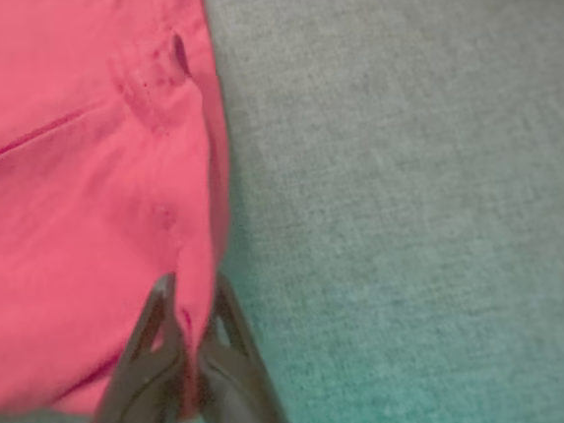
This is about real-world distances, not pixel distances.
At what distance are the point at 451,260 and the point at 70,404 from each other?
3.72 inches

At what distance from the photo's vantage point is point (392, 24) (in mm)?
160

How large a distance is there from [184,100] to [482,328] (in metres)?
0.089

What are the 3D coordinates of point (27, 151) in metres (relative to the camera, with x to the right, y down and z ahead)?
(-0.073, -0.018, 0.131)

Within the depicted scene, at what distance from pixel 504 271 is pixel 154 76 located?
0.101m

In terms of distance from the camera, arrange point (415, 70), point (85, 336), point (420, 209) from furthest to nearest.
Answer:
point (415, 70), point (420, 209), point (85, 336)

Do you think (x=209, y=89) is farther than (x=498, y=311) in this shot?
Yes

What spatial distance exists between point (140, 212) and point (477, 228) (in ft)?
0.267

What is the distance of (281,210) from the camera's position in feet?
0.431

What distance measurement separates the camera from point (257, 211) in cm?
13.2

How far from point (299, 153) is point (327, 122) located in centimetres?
1.3

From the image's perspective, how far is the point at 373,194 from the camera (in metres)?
0.132

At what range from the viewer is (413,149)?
138 millimetres

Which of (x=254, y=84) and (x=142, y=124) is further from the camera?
(x=254, y=84)

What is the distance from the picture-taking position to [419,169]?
0.135m

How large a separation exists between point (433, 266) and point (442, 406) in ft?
0.105

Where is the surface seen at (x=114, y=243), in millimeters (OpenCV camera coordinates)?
(-43, 8, 119)

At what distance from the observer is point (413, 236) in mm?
126

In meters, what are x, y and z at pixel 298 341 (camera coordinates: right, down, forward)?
(0.004, 0.031, 0.116)

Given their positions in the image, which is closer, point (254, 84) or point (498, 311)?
point (498, 311)

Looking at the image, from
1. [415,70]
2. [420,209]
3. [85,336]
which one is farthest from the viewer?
[415,70]

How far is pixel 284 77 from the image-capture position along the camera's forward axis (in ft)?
0.501

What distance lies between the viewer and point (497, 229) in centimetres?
12.6
